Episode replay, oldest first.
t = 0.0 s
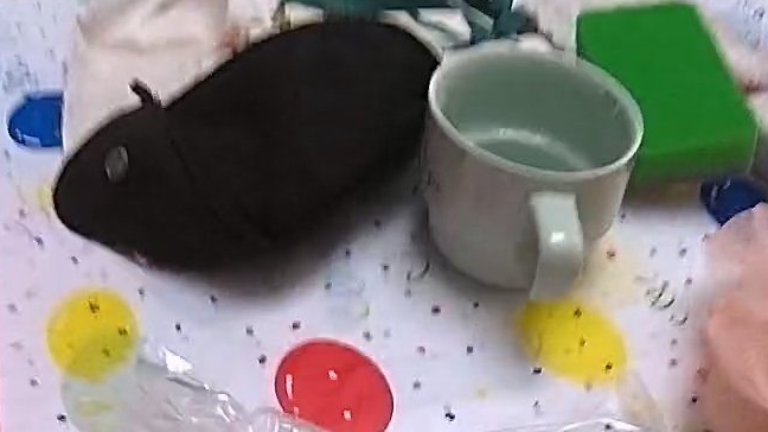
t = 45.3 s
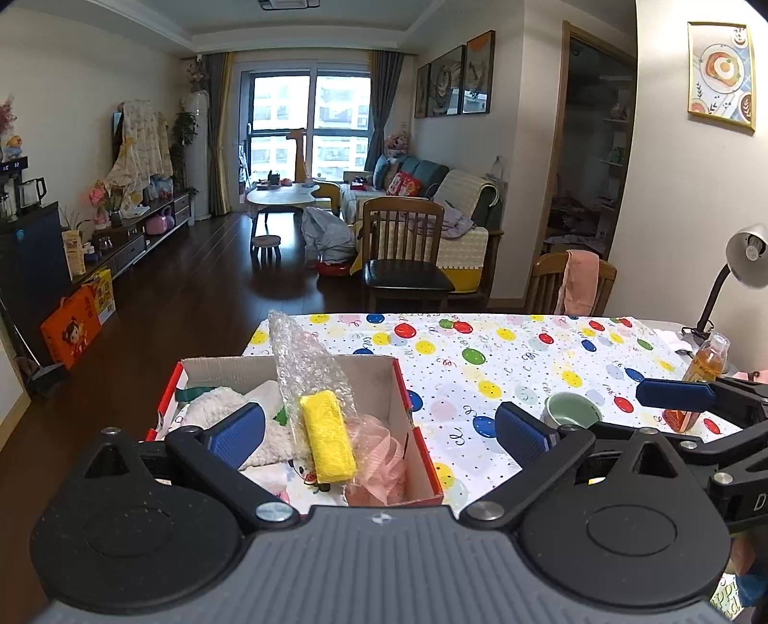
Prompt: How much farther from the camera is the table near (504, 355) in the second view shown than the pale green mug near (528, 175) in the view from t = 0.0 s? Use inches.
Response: 13.5

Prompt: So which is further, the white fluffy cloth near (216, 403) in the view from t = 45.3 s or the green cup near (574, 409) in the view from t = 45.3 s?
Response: green cup

